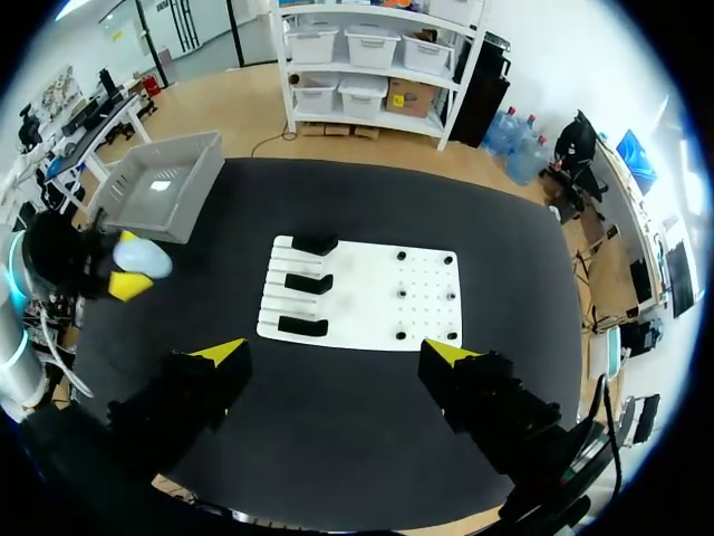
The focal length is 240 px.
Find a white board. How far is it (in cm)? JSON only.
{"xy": [365, 312], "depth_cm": 32.2}
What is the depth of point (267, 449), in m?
0.240
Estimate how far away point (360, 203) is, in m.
0.402
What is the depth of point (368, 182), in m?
0.424
